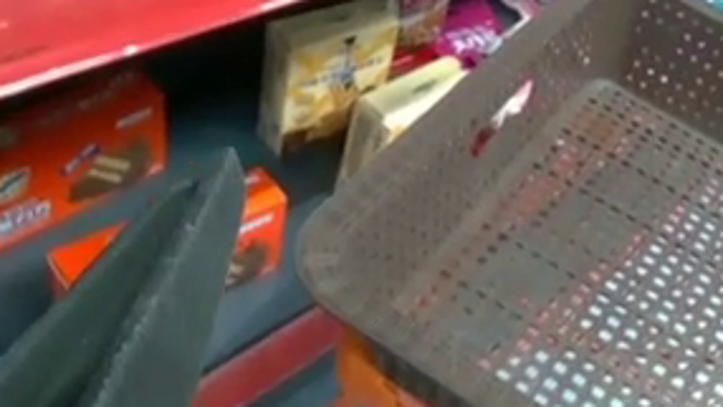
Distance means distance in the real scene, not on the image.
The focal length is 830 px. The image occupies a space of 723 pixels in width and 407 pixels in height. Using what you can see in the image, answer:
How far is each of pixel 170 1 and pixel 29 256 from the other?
0.436m

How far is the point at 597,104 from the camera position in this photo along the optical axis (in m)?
0.540

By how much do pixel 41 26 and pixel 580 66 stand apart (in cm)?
32.9

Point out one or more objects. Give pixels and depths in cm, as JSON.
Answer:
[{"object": "grey perforated cart basket", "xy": [716, 334], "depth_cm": 43.1}]

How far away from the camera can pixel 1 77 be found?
339 mm

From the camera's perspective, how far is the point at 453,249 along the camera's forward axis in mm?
448

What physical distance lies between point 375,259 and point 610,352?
13.7cm

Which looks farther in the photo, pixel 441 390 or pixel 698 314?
pixel 698 314

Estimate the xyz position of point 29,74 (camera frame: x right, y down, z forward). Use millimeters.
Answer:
(-125, -50, 344)

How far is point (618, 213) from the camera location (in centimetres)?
48.1

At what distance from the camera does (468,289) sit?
43.4cm

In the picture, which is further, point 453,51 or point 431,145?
point 453,51

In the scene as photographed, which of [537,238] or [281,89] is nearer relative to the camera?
[537,238]

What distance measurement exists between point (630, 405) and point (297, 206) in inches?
17.99

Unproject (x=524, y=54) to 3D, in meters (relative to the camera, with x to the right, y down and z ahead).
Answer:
(0.091, -0.084, 0.454)

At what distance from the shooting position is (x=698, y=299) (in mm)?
445

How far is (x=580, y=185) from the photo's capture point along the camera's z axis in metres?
0.491

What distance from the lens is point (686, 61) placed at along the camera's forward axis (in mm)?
524
